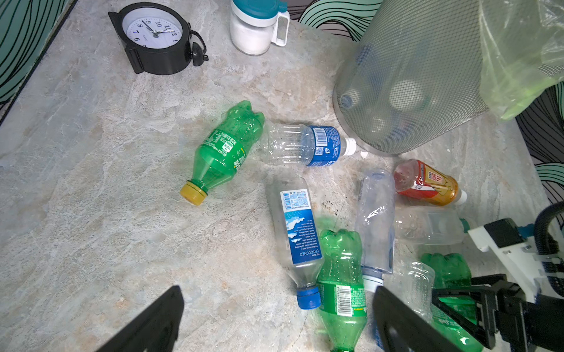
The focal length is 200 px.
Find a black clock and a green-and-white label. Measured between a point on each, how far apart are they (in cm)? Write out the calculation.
Black clock: pixel (155, 33), depth ≈ 32.1 cm
Green-and-white label: pixel (343, 299), depth ≈ 24.4 cm
Difference across the image ≈ 45.6 cm
Depth difference = 32.1 − 24.4 = 7.7 cm
Straight-line distance = √(difference across the image² + depth difference²) = √(45.6² + 7.7²) = 46.2 cm
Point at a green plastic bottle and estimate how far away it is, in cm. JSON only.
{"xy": [453, 275], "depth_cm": 30.1}
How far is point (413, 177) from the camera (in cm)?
35.2
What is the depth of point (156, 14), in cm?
32.8
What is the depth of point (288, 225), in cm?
26.2
